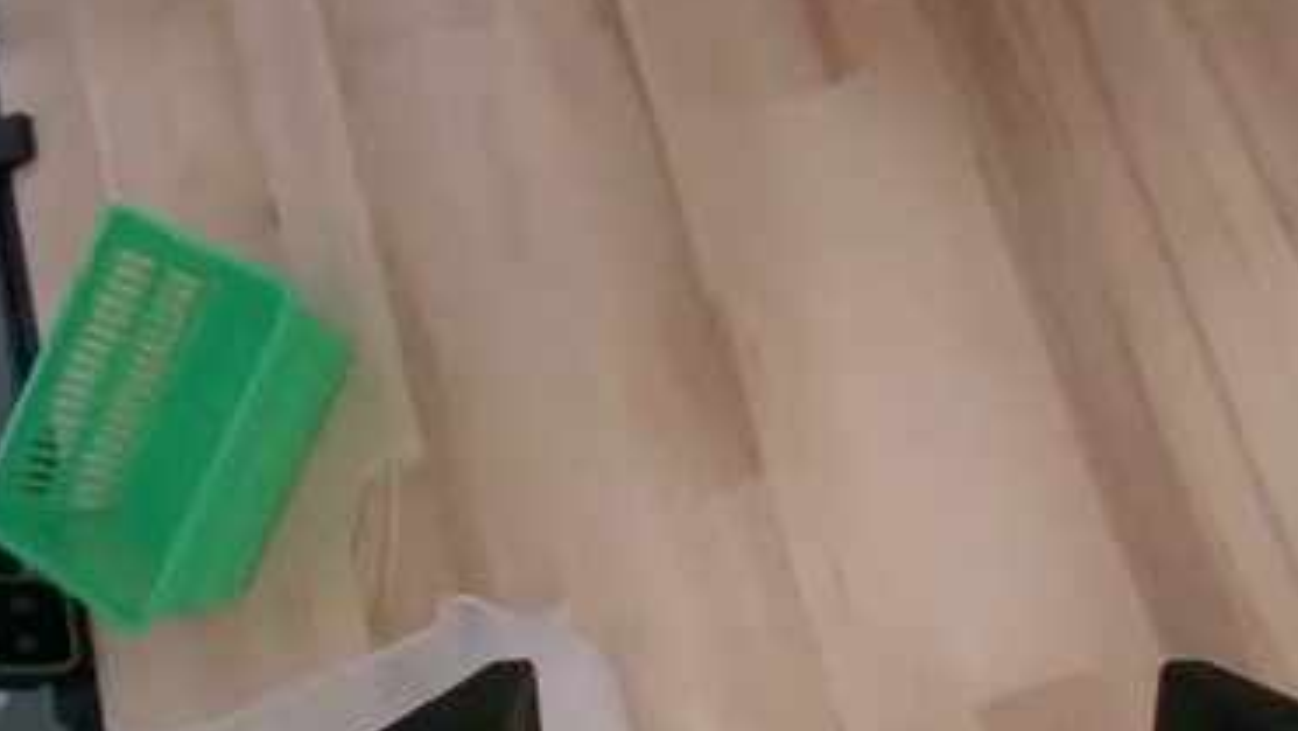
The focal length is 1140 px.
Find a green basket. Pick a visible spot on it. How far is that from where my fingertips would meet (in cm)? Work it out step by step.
Where the fingertips would meet: pixel (864, 702), depth ≈ 10.9 cm
Green basket: pixel (187, 375), depth ≈ 52.3 cm
Forward = object depth - fingertip depth = 52.3 - 10.9 = 41.4 cm
Right of the fingertips ≈ -27.4 cm
Down from the fingertips ≈ -8.0 cm
Total distance = √(forward² + right² + down²) = √(41.4² + (-27.4)² + (-8.0)²) = 50.3 cm
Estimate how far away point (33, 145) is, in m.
0.58
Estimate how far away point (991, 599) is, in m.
0.40
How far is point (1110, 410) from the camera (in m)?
0.40
